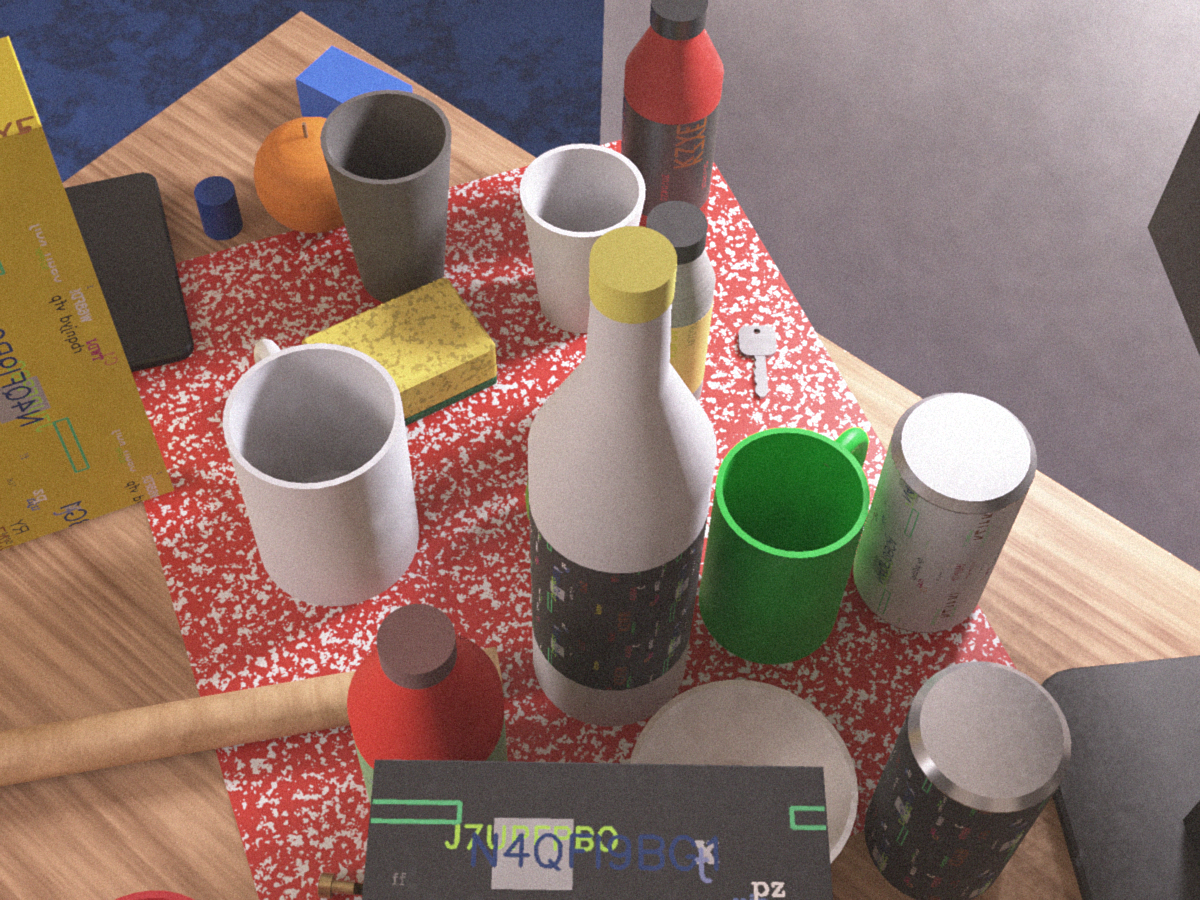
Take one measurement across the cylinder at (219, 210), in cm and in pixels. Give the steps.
Actual span ≈ 3.7 cm
Opposite edges: (211, 177), (226, 239)
Apparent span = sqrt((226 - 211)^2 + (239 - 177)^2) = 64 px
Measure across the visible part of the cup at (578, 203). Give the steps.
Actual span ≈ 8.5 cm
Opposite edges: (537, 288), (606, 148)
Apparent span = sqrt((606 - 537)^2 + (288 - 148)^2) = 156 px
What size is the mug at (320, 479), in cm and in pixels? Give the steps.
Actual span ≈ 13.4 cm
Opposite edges: (302, 345), (338, 605)
Apparent span = sqrt((338 - 302)^2 + (605 - 345)^2) = 262 px
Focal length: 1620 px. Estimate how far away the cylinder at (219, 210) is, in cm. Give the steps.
Depth = focal length * actual span / apparent span = 1620 * 3.7 / 64 = 93.7 cm
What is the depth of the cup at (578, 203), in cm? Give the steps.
Depth = focal length * actual span / apparent span = 1620 * 8.5 / 156 = 88.3 cm
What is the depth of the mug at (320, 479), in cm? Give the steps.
Depth = focal length * actual span / apparent span = 1620 * 13.4 / 262 = 82.9 cm
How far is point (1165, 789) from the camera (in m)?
0.763
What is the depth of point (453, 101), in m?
1.937
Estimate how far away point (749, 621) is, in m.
0.775
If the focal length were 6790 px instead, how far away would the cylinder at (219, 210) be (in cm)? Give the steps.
Depth = focal length * actual span / apparent span = 6790 * 3.7 / 64 = 392.5 cm
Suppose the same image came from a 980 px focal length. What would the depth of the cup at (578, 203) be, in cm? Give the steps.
Depth = focal length * actual span / apparent span = 980 * 8.5 / 156 = 53.4 cm
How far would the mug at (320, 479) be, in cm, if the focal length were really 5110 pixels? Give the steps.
Depth = focal length * actual span / apparent span = 5110 * 13.4 / 262 = 261.4 cm
